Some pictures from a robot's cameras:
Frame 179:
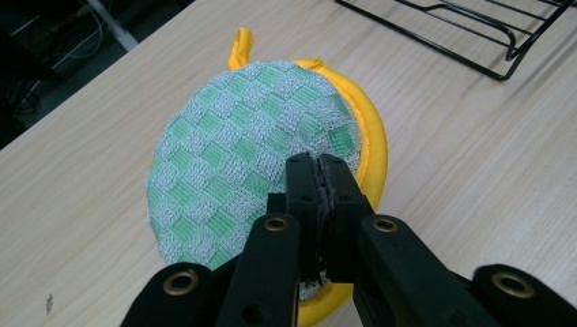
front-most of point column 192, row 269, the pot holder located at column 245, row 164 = point column 192, row 269
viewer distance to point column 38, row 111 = 1397 millimetres
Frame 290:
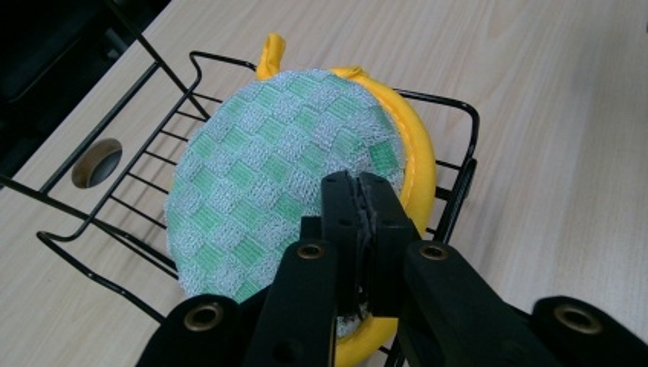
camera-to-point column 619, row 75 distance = 193 millimetres
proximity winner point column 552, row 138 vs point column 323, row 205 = point column 323, row 205
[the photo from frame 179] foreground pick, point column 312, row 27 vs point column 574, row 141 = point column 574, row 141
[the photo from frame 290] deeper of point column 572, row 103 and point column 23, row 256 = point column 23, row 256
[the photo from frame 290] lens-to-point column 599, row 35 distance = 209 millimetres
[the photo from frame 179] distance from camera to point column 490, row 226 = 199 millimetres
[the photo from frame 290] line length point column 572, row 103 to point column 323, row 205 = 184 millimetres
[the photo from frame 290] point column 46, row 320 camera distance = 215 millimetres
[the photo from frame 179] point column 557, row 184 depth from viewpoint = 201 millimetres
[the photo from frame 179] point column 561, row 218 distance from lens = 192 millimetres
